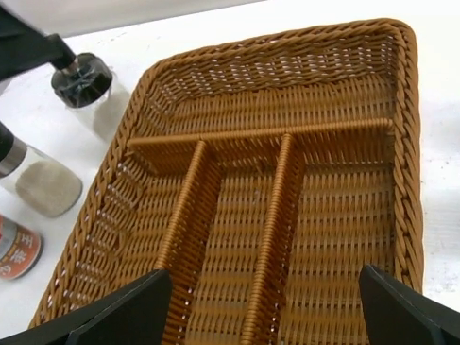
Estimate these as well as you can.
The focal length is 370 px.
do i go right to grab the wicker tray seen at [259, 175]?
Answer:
No.
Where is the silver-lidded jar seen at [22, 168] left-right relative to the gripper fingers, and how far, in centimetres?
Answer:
26.3 cm left.
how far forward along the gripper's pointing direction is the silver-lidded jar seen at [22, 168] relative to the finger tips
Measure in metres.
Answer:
Around 0.219 m.
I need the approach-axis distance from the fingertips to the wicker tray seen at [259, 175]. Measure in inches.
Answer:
Around 7.6 in.
